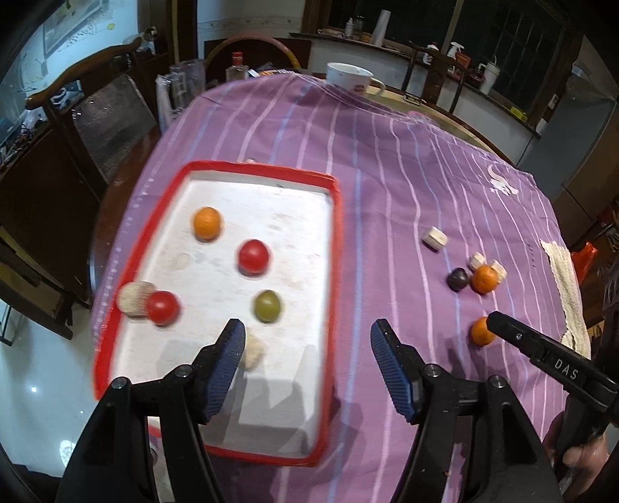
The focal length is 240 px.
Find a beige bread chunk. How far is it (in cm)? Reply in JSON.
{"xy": [134, 294], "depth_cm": 17.1}
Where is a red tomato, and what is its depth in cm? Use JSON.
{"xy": [252, 254], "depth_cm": 21.2}
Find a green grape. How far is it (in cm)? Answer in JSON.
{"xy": [267, 306], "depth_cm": 19.5}
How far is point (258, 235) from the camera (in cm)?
25.4
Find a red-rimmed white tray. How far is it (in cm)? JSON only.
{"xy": [274, 416], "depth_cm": 16.5}
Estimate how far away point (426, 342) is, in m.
0.21
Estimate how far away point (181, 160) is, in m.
0.30
